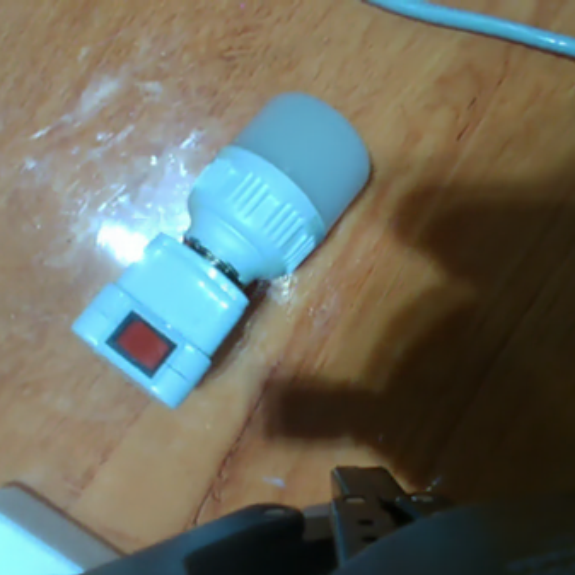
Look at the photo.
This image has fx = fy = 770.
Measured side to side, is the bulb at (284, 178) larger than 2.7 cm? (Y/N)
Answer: Y
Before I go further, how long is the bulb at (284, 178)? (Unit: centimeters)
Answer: 11.5 cm
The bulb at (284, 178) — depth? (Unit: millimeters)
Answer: 258 mm
